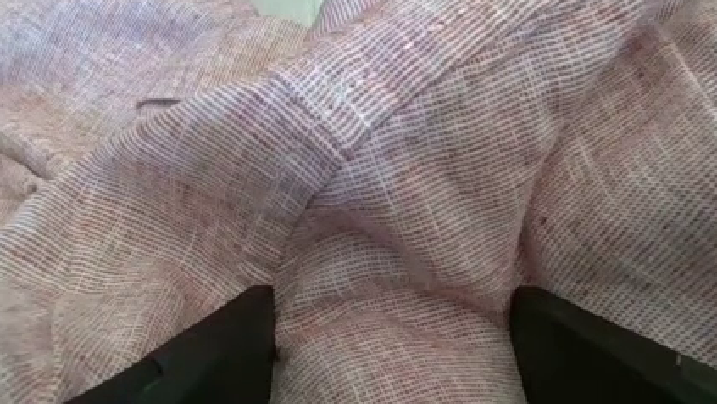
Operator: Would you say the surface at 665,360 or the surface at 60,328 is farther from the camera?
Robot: The surface at 60,328, I'd say.
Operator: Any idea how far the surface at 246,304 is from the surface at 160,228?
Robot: It comes to 35 millimetres.
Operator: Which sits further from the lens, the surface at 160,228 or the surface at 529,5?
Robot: That would be the surface at 160,228.
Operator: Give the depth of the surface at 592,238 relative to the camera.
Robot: It's about 96 millimetres away.
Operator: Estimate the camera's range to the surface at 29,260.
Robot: About 111 millimetres.
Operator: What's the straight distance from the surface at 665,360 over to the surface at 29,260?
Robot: Somewhere around 116 millimetres.
